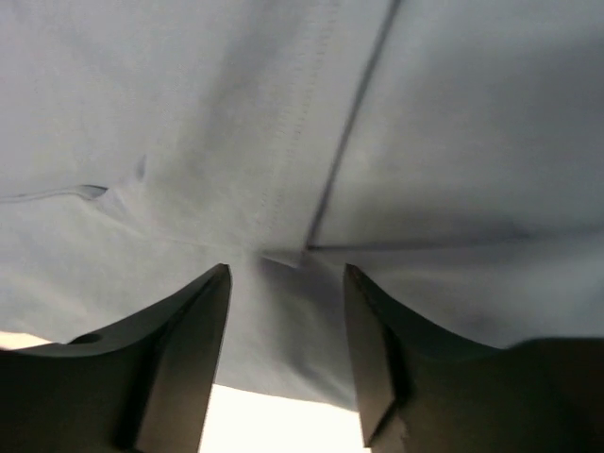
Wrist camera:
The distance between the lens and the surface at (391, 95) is thirteen centimetres.
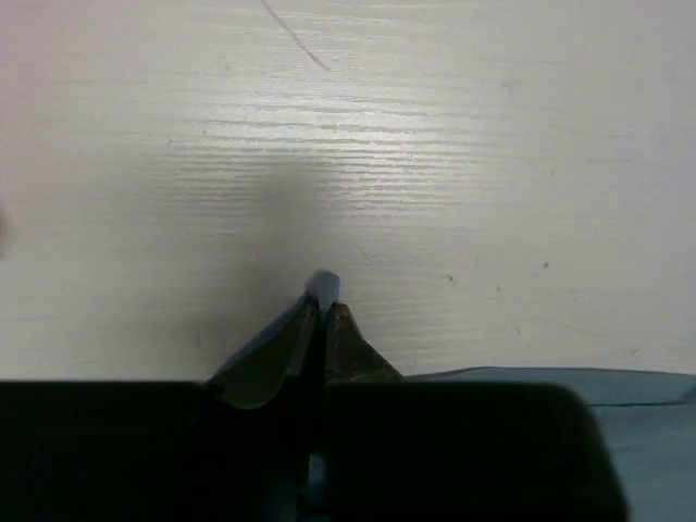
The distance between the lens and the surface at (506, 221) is fifteen centimetres.
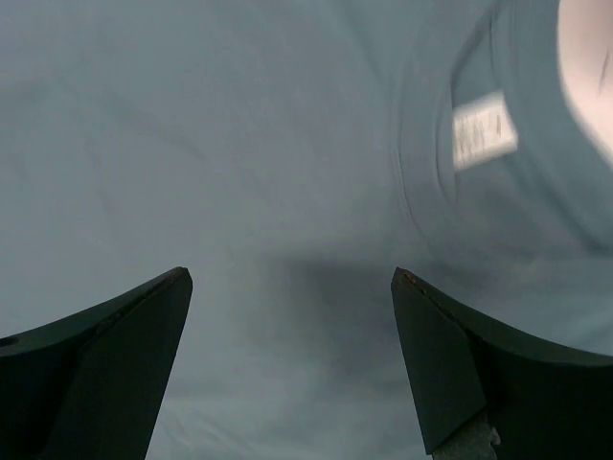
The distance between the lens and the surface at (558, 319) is twenty centimetres.
